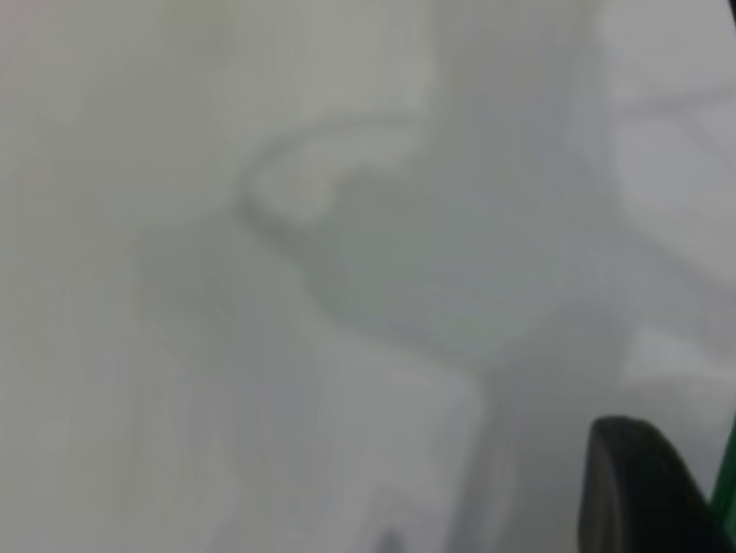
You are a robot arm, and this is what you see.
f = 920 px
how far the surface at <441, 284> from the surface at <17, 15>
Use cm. approx. 17.5 cm
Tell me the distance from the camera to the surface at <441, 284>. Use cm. approx. 30.7 cm
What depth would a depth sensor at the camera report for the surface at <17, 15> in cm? approx. 32.4 cm
